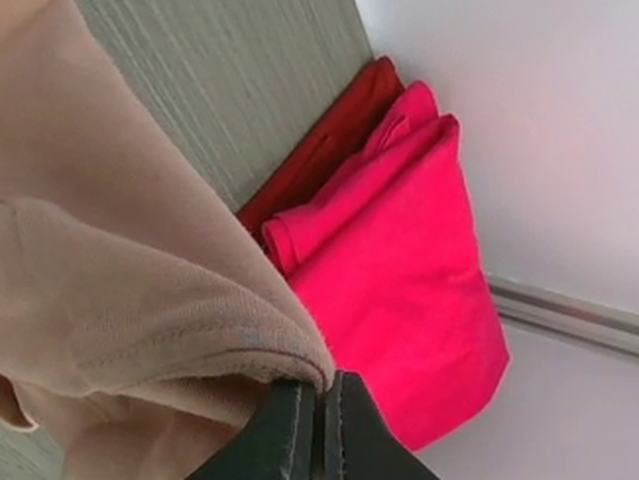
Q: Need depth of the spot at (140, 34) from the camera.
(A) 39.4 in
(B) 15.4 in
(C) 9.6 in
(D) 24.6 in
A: (B) 15.4 in
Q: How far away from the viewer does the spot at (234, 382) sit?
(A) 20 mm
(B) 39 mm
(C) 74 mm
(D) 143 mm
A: (D) 143 mm
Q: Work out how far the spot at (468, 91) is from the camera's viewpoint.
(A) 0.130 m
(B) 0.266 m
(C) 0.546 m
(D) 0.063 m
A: (C) 0.546 m
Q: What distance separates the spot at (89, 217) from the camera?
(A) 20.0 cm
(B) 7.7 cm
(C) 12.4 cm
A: (A) 20.0 cm
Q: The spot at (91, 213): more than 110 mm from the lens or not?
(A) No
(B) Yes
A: (B) Yes
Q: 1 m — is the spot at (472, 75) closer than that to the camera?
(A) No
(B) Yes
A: (B) Yes
